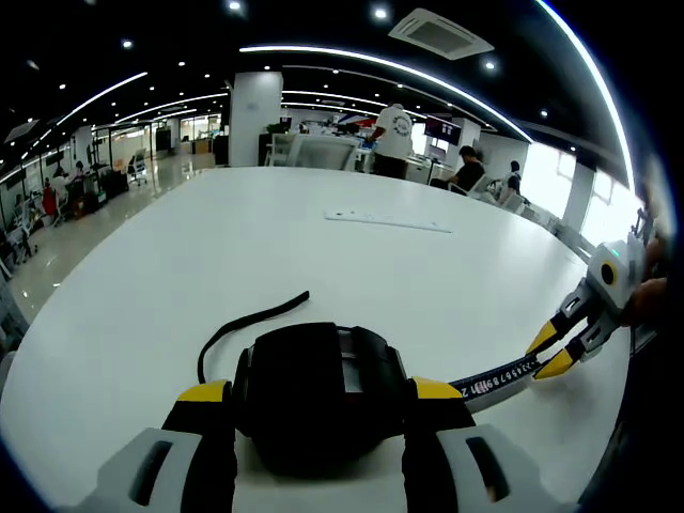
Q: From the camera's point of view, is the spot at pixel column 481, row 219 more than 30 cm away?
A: yes
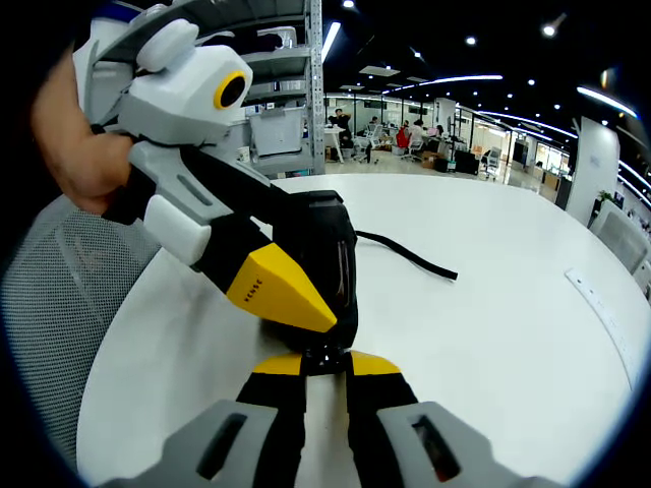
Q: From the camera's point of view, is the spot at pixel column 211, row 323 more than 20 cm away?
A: no
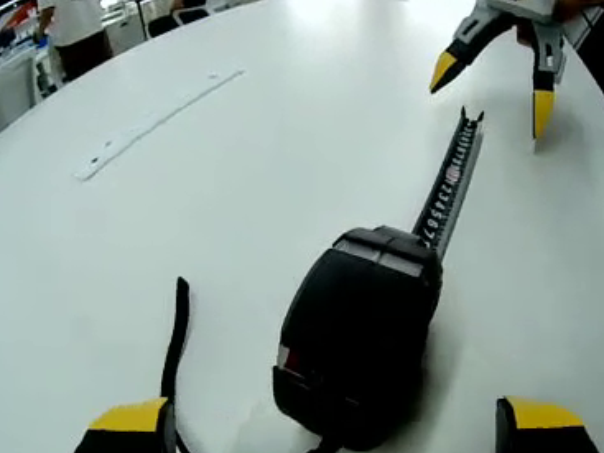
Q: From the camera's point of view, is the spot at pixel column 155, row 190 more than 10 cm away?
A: yes
